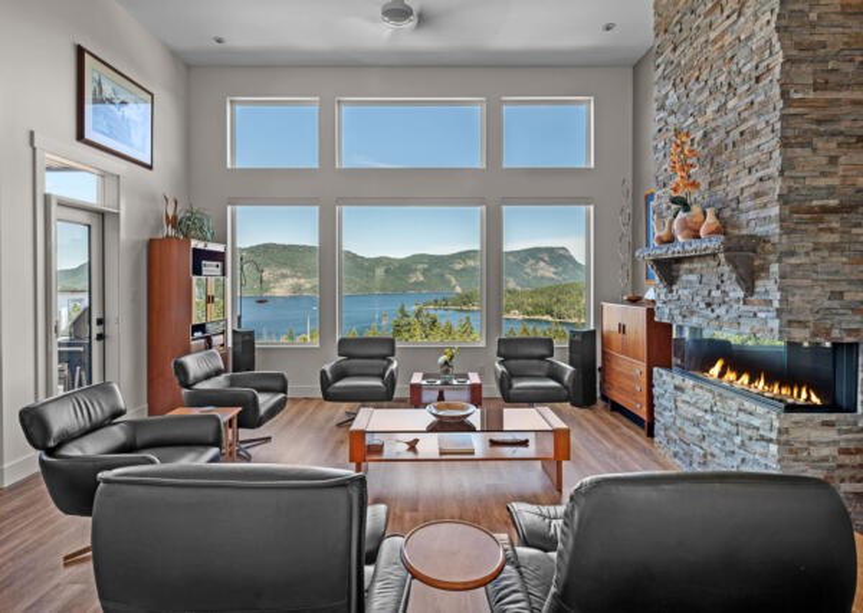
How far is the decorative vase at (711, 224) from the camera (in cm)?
310.2
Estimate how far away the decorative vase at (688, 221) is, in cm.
329.7
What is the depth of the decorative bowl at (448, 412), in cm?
360.3
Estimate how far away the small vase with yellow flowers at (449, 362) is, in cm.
486.7
